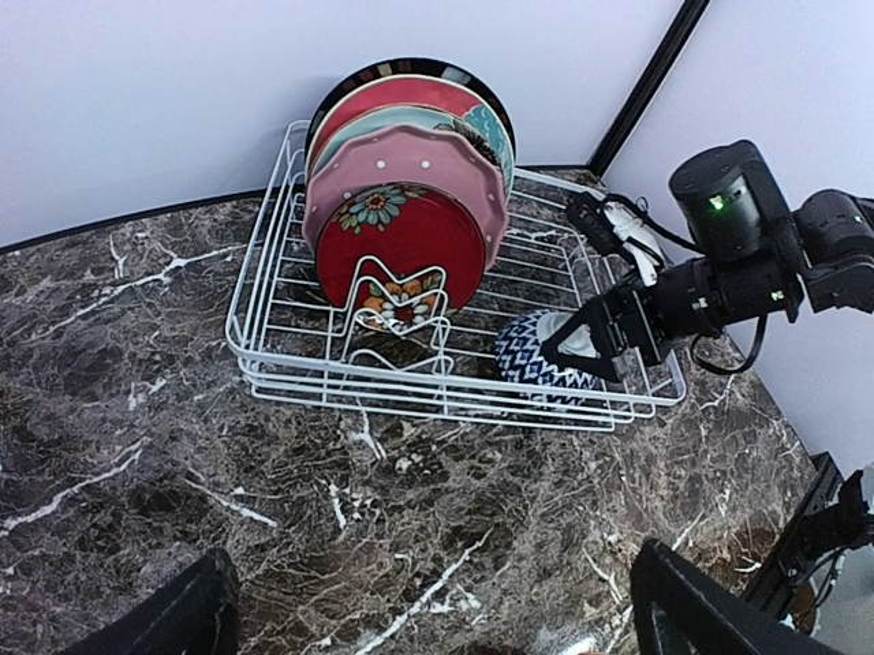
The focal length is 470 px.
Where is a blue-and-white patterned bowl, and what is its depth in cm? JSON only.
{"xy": [523, 365], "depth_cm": 43.9}
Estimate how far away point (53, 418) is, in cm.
32.1
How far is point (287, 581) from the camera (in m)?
0.315
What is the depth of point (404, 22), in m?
0.473
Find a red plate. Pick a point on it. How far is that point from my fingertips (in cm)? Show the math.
Where the fingertips would meet: pixel (436, 577), depth ≈ 9.2 cm
Red plate: pixel (411, 225), depth ≈ 41.7 cm
Ahead = object depth - fingertip depth = 41.7 - 9.2 = 32.5 cm
Right of the fingertips ≈ -1.5 cm
Down from the fingertips ≈ -14.8 cm
Straight-line distance = √(ahead² + right² + down²) = √(32.5² + (-1.5)² + (-14.8)²) = 35.7 cm
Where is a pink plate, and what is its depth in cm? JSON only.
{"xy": [402, 153], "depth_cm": 40.5}
